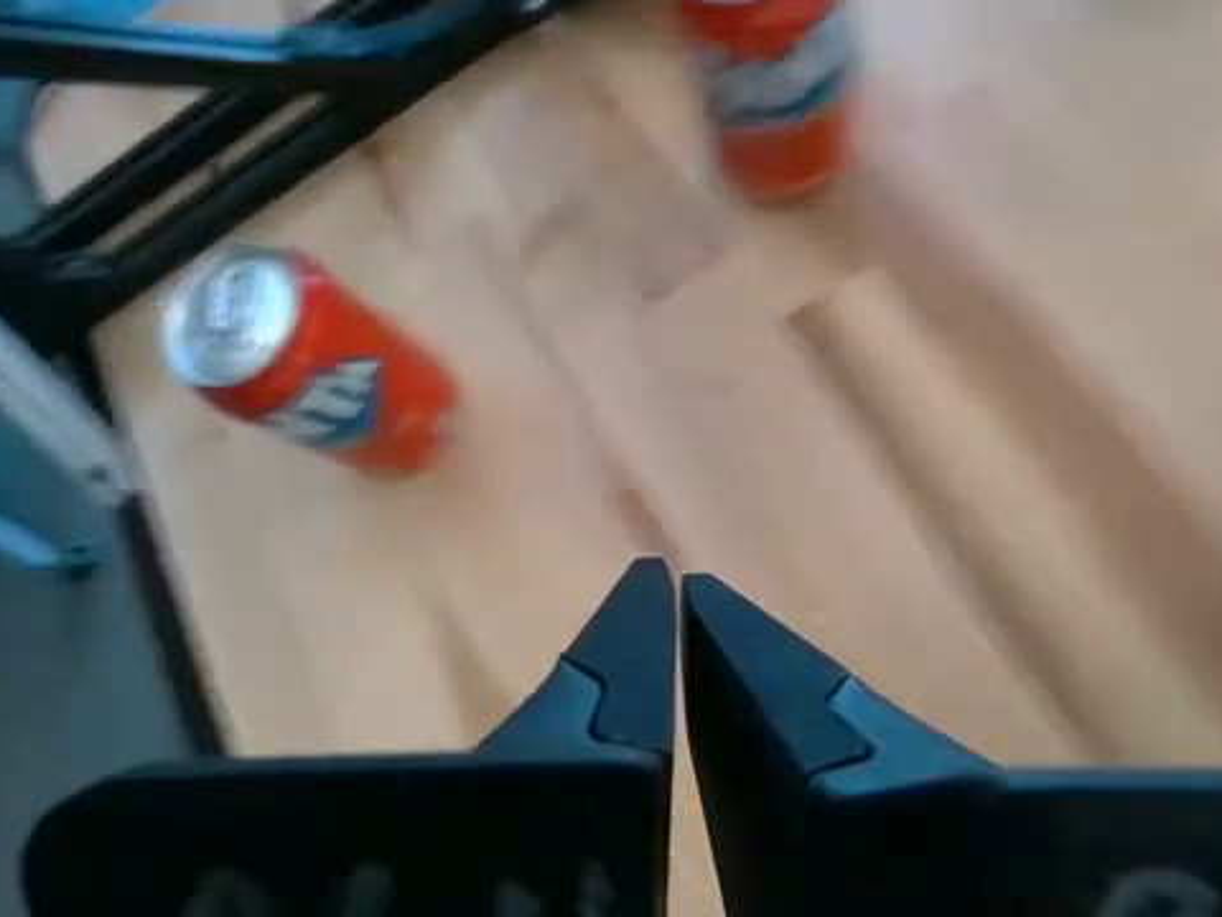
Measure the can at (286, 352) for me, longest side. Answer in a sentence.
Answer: The real-world length of the can at (286, 352) comes to approximately 12.5 cm.
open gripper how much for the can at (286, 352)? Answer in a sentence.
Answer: The physical width of the can at (286, 352) comes out to 5.5 cm.
